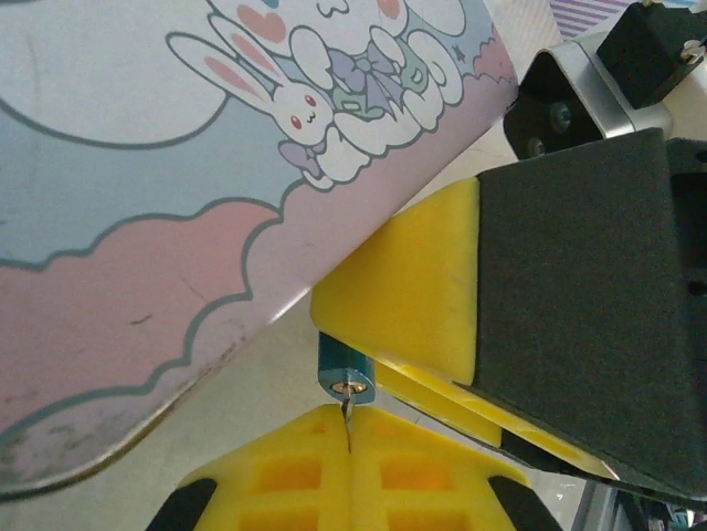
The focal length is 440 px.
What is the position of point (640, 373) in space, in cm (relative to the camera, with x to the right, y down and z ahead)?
(4.7, 1.7, 6.9)

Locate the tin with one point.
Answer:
(134, 220)

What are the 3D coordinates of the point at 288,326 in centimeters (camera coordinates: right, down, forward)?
(-2.1, 2.1, 15.3)

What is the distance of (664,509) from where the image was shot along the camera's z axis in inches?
13.37

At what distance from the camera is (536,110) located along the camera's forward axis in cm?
14.0

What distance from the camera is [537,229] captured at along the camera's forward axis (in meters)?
0.08

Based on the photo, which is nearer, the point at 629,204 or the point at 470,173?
the point at 629,204

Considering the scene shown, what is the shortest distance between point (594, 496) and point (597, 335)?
0.947 ft

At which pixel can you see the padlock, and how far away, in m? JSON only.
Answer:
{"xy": [339, 370], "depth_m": 0.095}

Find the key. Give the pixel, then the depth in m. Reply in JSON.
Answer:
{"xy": [348, 407], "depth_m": 0.088}

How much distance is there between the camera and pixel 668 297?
0.07 metres

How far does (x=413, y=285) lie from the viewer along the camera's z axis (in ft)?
0.28

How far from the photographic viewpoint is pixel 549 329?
75 mm

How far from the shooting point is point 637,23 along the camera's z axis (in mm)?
110

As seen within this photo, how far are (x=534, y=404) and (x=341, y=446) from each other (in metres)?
0.03

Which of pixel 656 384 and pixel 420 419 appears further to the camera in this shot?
pixel 420 419

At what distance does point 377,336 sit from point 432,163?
1.38 inches

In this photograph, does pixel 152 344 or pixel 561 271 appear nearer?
pixel 152 344

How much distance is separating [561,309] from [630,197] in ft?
0.08

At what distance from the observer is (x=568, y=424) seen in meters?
0.07
